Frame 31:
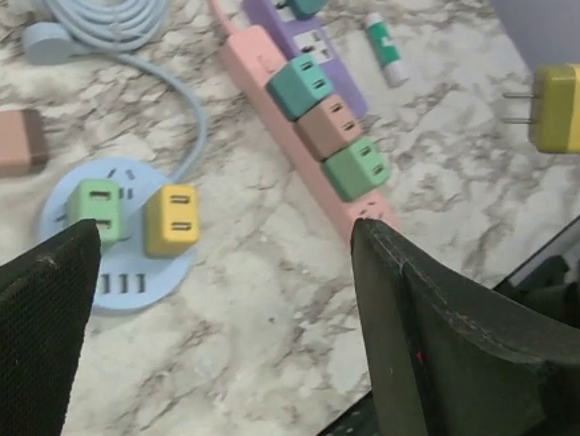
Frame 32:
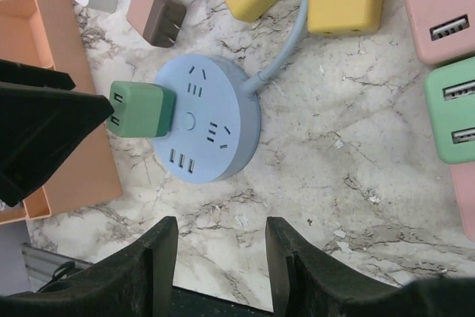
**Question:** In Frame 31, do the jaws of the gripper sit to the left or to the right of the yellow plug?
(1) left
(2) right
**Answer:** (2) right

